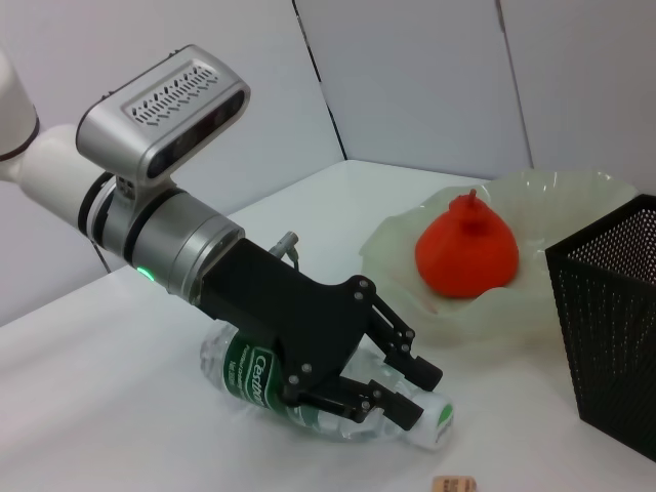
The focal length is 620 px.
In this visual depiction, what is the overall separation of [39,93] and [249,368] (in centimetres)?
57.1

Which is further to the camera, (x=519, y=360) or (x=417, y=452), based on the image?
(x=519, y=360)

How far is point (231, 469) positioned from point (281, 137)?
629 millimetres

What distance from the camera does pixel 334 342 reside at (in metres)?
0.328

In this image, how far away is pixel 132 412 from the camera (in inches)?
20.47

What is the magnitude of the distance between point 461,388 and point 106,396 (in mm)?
325

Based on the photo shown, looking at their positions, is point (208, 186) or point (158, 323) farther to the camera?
point (208, 186)

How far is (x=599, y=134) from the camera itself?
573 millimetres

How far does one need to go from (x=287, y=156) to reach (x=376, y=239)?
470 millimetres

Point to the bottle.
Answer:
(358, 426)

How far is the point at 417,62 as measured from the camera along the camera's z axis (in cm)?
74.5

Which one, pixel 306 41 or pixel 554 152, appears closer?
pixel 554 152

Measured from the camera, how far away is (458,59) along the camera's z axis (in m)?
0.684

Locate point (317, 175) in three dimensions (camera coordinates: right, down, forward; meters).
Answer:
(-0.028, -0.115, 0.990)

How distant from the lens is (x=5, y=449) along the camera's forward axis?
0.531 m

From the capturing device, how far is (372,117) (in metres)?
0.891

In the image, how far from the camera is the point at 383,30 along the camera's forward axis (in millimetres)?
771

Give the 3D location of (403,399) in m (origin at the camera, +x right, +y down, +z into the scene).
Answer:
(0.038, 0.084, 0.344)
